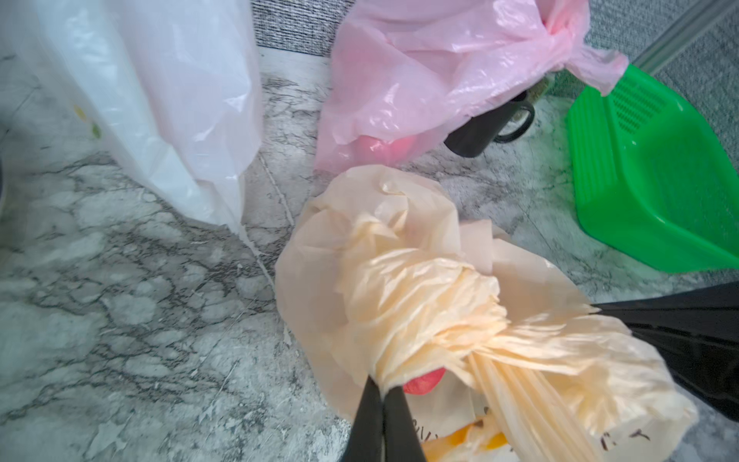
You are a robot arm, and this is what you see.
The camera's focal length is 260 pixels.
Query: So how far away from us is the spot at (x=438, y=66) in this picture? Tell me briefly.
Result: The spot at (x=438, y=66) sits about 231 mm away.
Query: Guess how far the spot at (x=475, y=281) is from the lens. Tell me briefly.
Result: About 96 mm.
Query: From where this photo was taken, how far away is the spot at (x=348, y=424)? Tell me briefly.
Result: Roughly 218 mm.
Query: How far does the camera sit from the spot at (x=247, y=115)? Tell me briefly.
Result: It's 208 mm away.
Query: What's the 3D distance the spot at (x=199, y=436) to the spot at (x=475, y=281)? Tell me briefly.
Result: They're about 228 mm apart.
